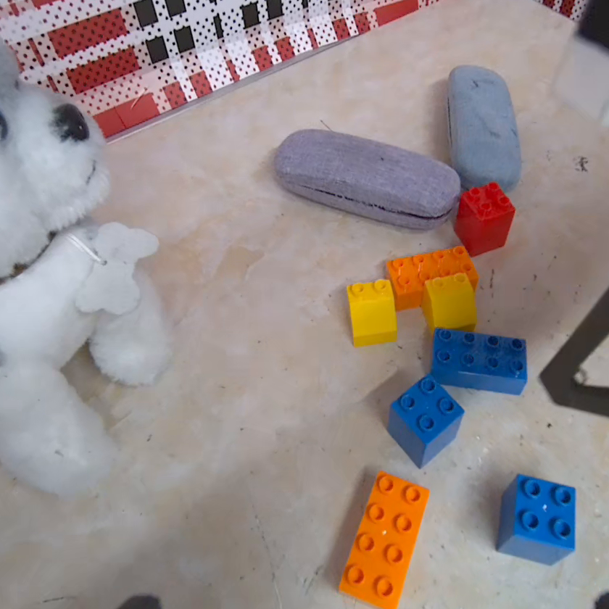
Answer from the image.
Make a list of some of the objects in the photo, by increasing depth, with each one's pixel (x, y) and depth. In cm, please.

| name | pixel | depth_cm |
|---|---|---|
| blue toy brick | [537, 523] | 25.2 |
| blue toy brick | [425, 419] | 28.8 |
| blue toy brick | [494, 363] | 32.4 |
| yellow toy brick | [372, 306] | 34.0 |
| yellow toy brick | [449, 302] | 34.4 |
| orange toy brick | [409, 276] | 36.3 |
| red toy brick | [483, 221] | 37.3 |
| gray fabric pouch | [394, 185] | 38.8 |
| blue toy brick | [485, 149] | 41.8 |

